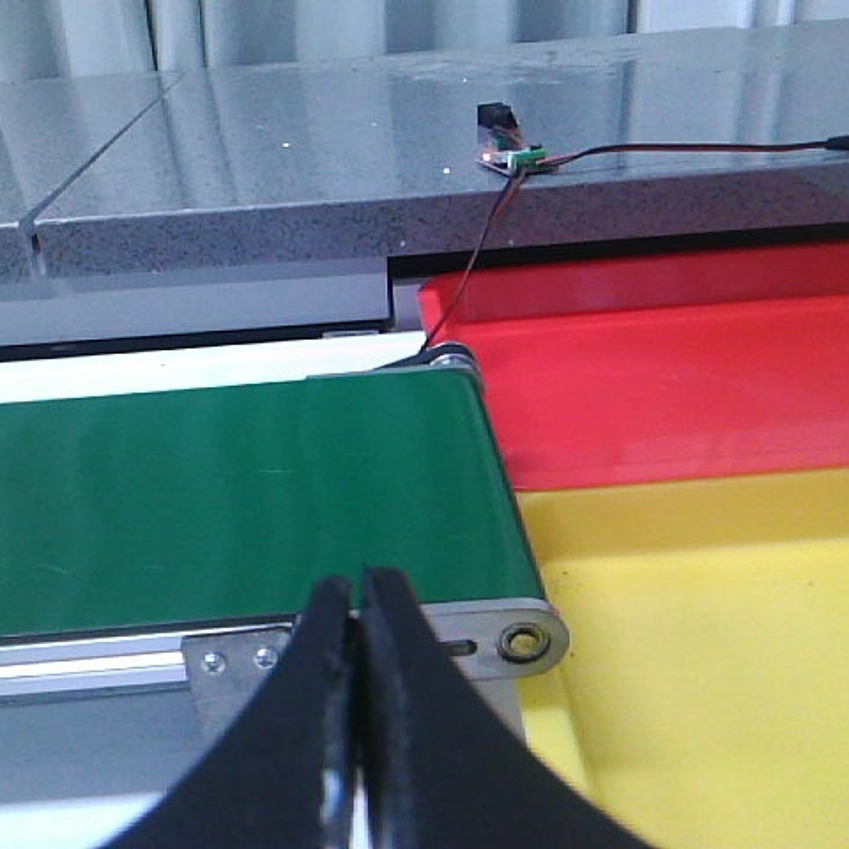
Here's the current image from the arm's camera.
Question: In the left-right direction, how far is the yellow tray at pixel (731,637) from the fingers?
Answer: 0.137 m to the right, approximately.

Question: In gripper-forward terms, how far away is the yellow tray at pixel (731,637) from the tips?
Answer: Approximately 0.180 m.

